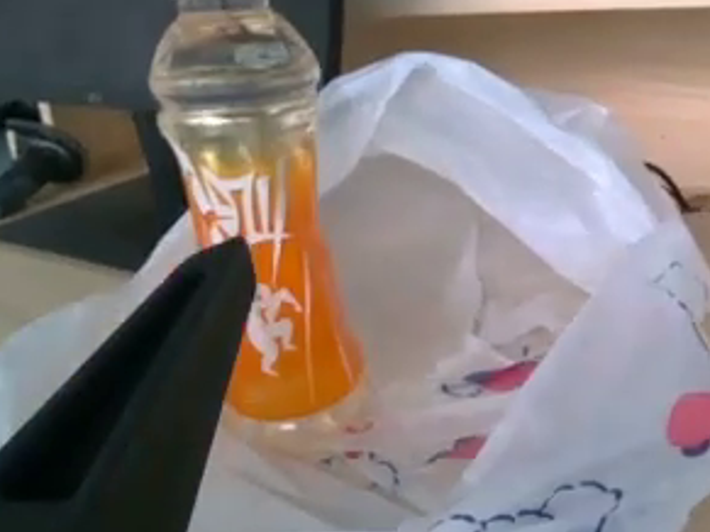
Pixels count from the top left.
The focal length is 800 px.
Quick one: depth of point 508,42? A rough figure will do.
695 mm
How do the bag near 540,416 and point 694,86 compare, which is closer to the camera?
the bag near 540,416
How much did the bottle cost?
The photo doesn't show a price, so I can't tell how much it cost.
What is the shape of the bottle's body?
It is roughly cylindrical, with a narrower waist and a flared base.
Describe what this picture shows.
A clear bottle with an orange label and white markings stands at an open white plastic bag with pink and dark printed designs, with a black gripper finger in the foreground.
